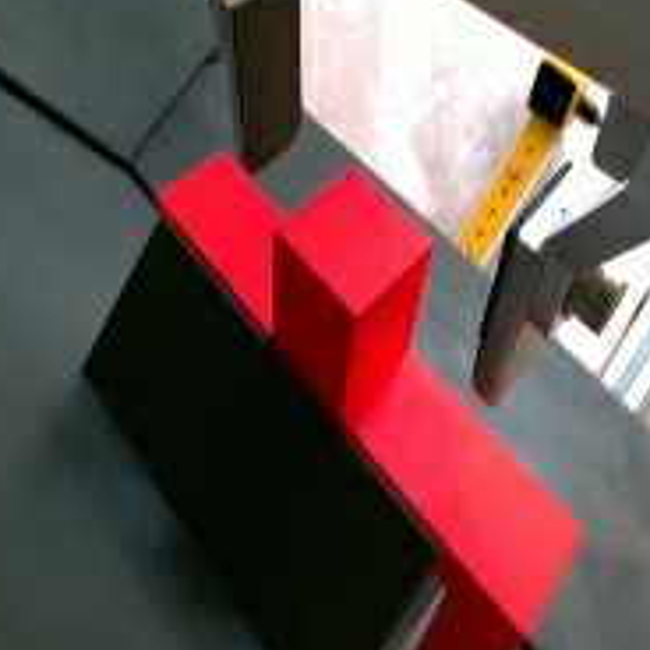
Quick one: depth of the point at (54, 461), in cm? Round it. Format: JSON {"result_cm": 14}
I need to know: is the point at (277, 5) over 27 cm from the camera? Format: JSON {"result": false}
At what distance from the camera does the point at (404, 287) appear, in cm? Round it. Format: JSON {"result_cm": 14}
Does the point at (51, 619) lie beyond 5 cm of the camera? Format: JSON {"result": true}
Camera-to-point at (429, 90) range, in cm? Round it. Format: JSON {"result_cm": 61}
